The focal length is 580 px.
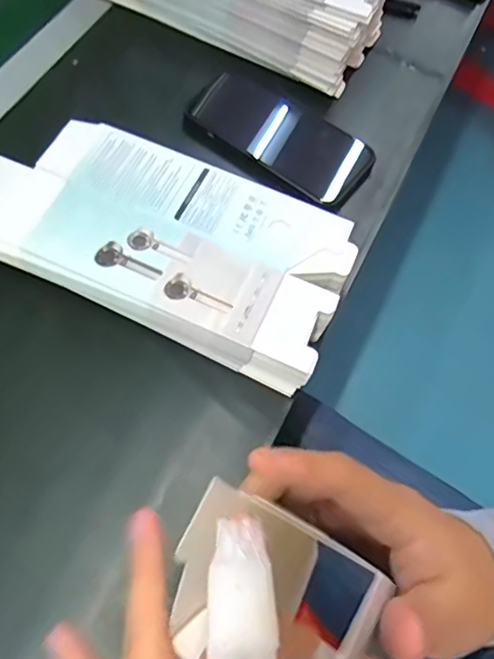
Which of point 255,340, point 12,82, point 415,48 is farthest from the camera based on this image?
point 415,48

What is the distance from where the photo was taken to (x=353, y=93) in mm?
508

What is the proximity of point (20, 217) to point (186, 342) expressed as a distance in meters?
0.14

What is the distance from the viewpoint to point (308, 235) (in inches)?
15.13

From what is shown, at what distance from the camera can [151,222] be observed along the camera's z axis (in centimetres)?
38.0

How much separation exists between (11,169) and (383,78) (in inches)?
13.21

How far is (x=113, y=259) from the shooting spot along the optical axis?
0.36m

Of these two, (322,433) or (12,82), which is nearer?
(12,82)

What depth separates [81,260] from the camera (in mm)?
362

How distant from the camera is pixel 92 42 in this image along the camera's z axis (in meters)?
0.51

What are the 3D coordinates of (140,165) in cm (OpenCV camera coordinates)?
(-7.5, -11.6, 40.2)

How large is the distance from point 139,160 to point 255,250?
11.1 centimetres

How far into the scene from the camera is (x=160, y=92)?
51.1 cm

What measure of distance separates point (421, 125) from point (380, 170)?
0.08m

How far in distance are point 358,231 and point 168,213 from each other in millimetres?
149

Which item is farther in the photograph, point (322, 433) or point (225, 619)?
point (322, 433)

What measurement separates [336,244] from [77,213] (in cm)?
17.4

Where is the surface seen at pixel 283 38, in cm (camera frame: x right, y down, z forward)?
(3.0, -24.1, 46.9)

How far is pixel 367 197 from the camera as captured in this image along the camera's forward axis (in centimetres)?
45.5

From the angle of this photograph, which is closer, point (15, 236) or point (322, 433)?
point (15, 236)

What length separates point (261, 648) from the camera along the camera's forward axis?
16.2cm

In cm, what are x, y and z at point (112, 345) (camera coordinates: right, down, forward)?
(-9.1, 1.0, 38.7)

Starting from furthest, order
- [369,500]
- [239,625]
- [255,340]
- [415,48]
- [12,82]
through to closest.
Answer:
[415,48], [12,82], [255,340], [369,500], [239,625]
